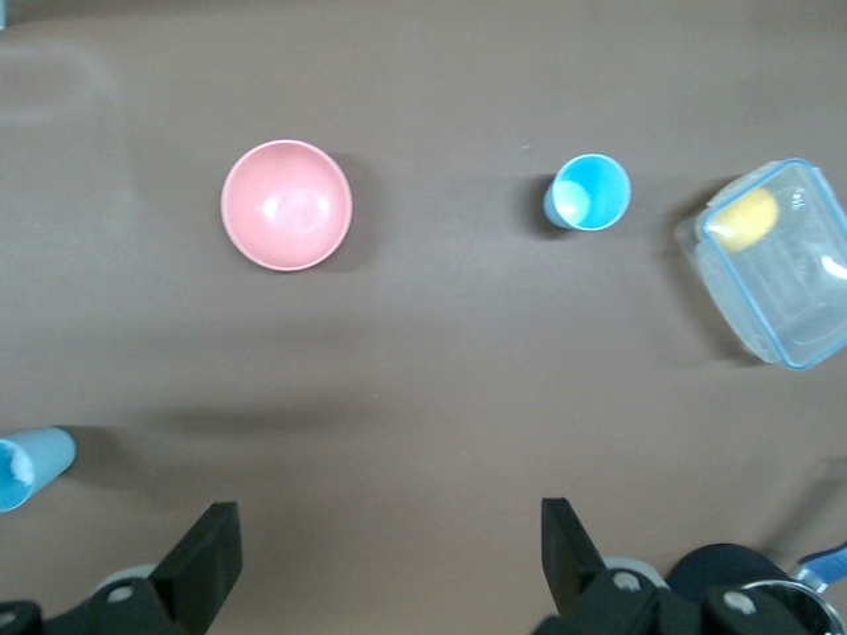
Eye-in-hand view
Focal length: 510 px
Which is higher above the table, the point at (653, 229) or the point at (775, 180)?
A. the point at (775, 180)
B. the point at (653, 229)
A
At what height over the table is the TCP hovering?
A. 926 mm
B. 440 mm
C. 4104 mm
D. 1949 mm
B
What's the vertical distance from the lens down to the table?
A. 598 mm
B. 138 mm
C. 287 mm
A
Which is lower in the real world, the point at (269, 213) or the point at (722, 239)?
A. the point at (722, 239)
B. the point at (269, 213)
B
